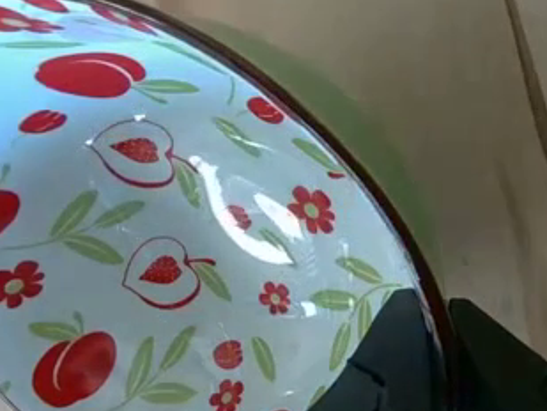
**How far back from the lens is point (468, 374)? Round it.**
About 8 centimeters

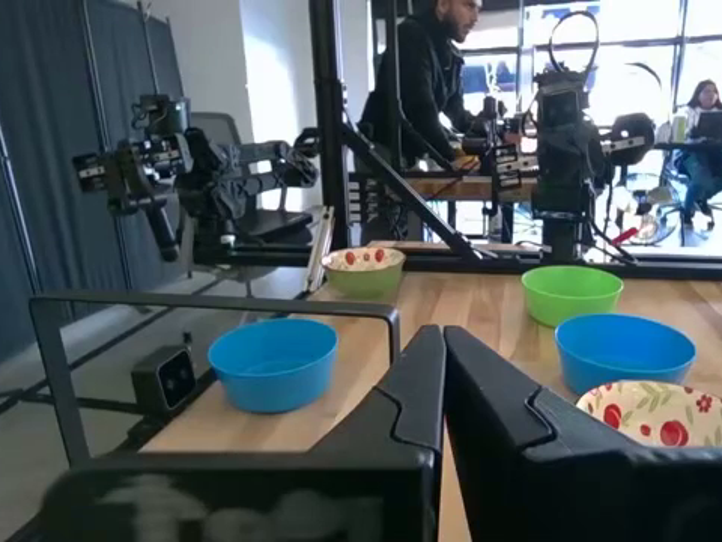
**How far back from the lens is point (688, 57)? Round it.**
About 380 centimeters

